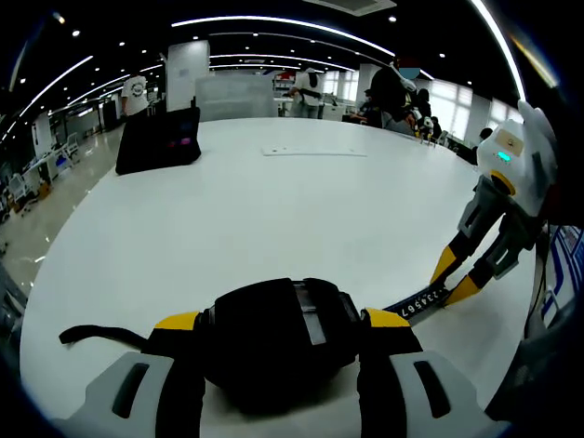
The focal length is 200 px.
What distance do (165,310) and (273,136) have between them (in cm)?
60.1

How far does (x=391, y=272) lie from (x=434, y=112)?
677.4cm

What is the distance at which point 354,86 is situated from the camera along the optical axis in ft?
17.202

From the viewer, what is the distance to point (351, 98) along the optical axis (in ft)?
17.611

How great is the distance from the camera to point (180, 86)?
310.0 centimetres

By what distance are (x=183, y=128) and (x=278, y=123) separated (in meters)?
0.553

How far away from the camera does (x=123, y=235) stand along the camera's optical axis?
0.200 meters

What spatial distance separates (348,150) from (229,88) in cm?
78.2

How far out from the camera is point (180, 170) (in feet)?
1.202

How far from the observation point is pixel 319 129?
78.9cm

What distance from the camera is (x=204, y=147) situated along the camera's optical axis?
0.495 meters

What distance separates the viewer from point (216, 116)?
0.907m

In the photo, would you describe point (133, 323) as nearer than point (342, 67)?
Yes

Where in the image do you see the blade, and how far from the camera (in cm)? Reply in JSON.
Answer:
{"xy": [418, 304], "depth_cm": 14.4}

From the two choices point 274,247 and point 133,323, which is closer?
point 133,323

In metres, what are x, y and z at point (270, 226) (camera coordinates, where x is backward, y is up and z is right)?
(-0.246, -0.009, -0.027)

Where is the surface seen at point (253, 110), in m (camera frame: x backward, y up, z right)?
(-0.976, 0.615, -0.215)
